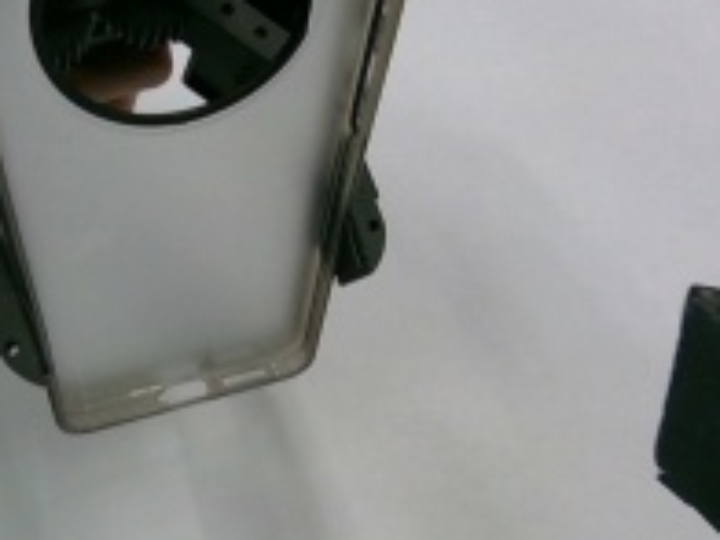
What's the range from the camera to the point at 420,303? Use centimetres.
Around 32 cm
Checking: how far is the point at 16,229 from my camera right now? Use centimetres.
Around 15 cm
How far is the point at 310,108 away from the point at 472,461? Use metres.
Around 0.15 m
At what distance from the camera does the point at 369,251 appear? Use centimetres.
Around 20 cm
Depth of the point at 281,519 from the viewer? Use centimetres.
Around 25 cm
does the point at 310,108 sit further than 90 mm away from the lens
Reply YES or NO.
YES
